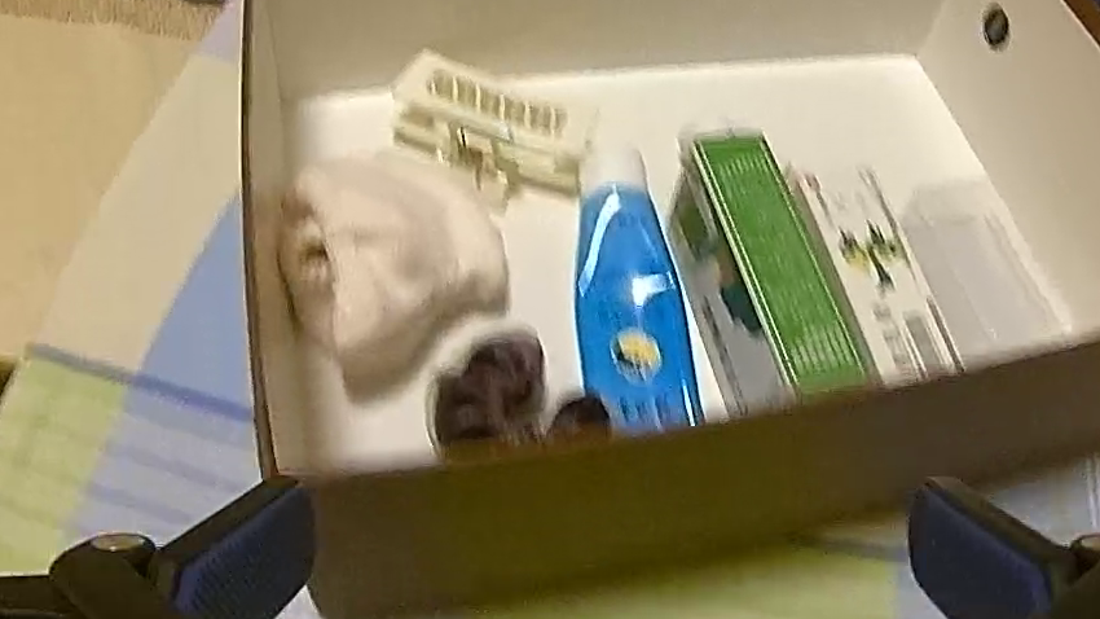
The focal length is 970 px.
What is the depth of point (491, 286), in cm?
36.0
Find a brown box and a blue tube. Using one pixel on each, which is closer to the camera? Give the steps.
Brown box: pixel (585, 532), depth ≈ 26.2 cm
Blue tube: pixel (630, 293), depth ≈ 36.4 cm
Comparison: 26.2 < 36.4
Closer to the camera: brown box
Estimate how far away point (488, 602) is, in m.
0.30
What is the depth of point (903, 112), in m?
0.48
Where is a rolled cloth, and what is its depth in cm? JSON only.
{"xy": [391, 260], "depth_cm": 32.2}
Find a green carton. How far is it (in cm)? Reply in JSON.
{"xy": [773, 267], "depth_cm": 33.3}
